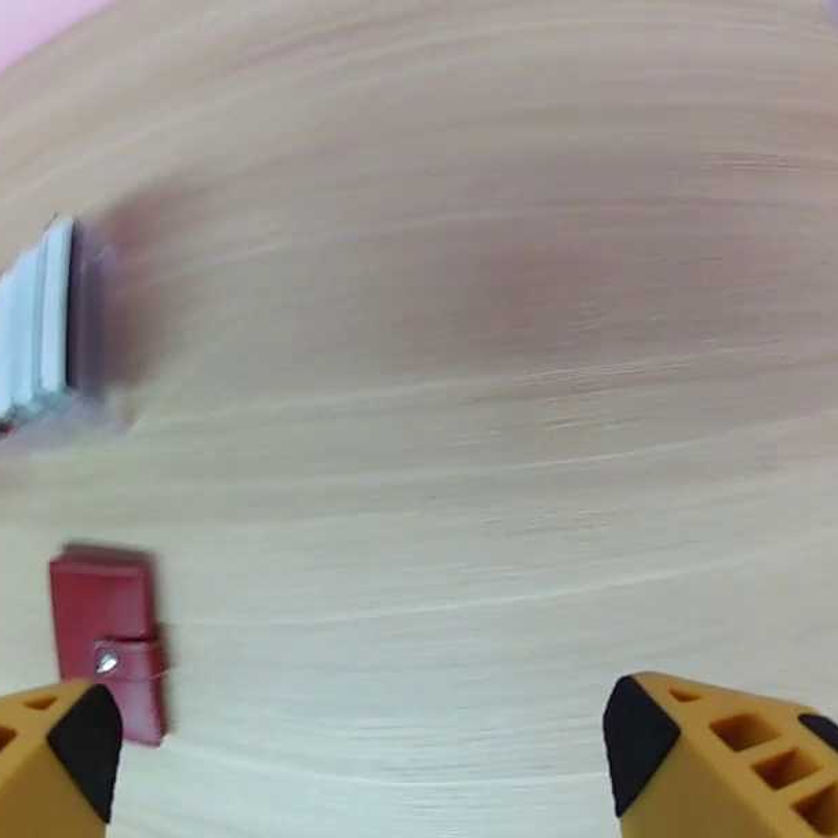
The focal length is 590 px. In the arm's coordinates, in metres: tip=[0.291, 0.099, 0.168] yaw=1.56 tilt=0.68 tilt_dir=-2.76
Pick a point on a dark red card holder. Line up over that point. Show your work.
Dark red card holder: at (101, 586)
Spot straight below the gripper: (472, 594)
Gap right in the picture ≈ -0.196 m
Gap up in the picture ≈ -0.006 m
Picture right, in the arm's axes = (cos(yaw), sin(yaw)) = (cos(1.56), sin(1.56)) = (0.011, 1.000)
Picture up, in the arm's axes = (-sin(yaw), cos(yaw)) = (-1.000, 0.011)
Move = gap right × picture right + gap up × picture up = -0.196 × (0.011, 1.000) + (-0.006) × (-1.000, 0.011) = (0.004, -0.196) m
Target = tip + move = (0.291, 0.099) + (0.004, -0.196) = (0.295, -0.097) m
Length of the move = √(0.004² + (-0.196)²) = 0.196 m
Lined up to begin with (within 0.02 m)? 0.196 ≥ 0.02, so no
